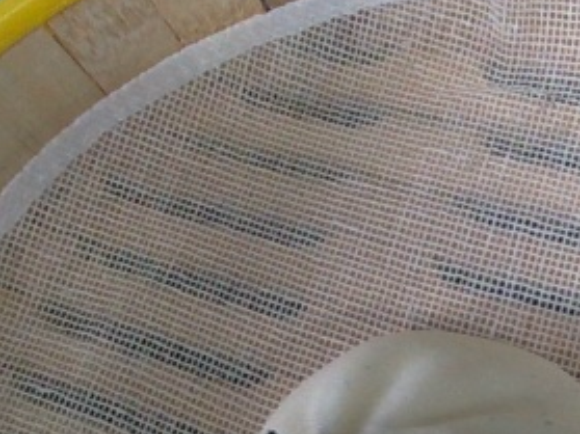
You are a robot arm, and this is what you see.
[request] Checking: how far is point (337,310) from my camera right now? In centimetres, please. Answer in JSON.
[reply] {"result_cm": 14.0}
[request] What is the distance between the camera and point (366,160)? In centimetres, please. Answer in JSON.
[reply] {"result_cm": 15.1}
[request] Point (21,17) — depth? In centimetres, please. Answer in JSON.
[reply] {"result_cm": 14.3}
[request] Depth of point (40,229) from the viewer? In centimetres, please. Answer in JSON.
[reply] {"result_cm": 15.5}
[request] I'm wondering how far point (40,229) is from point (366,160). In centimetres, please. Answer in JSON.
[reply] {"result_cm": 5.9}
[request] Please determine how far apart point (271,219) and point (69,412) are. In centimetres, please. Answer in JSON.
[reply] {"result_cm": 4.8}
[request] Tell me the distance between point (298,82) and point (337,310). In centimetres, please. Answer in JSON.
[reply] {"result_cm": 4.4}
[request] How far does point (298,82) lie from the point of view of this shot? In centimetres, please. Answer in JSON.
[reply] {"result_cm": 15.7}
